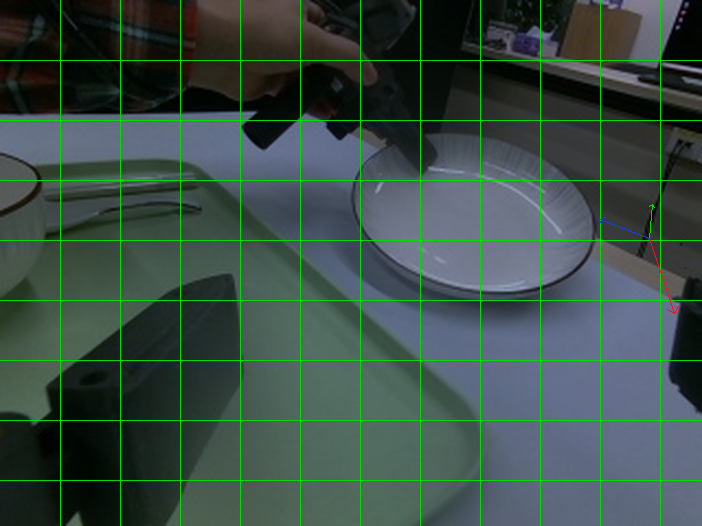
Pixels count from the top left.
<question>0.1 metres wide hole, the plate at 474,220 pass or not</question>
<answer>Nope</answer>
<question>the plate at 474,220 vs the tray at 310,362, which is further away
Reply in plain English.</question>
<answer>The plate, I'd say.</answer>
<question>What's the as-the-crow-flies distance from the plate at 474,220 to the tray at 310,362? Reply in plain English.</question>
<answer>Best guess: 0.188 metres.</answer>
